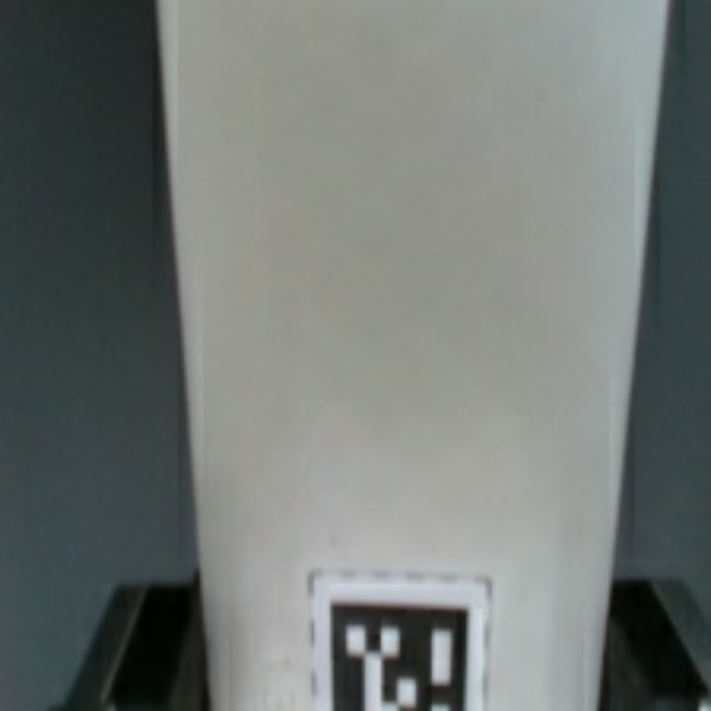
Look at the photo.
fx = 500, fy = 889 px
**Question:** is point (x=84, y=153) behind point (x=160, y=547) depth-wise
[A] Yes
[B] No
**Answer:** [B] No

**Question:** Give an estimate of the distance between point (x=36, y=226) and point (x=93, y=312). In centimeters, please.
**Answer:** 1.9cm

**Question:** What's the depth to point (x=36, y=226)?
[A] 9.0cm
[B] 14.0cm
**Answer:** [B] 14.0cm

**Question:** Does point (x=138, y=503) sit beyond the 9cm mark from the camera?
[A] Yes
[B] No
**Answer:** [A] Yes

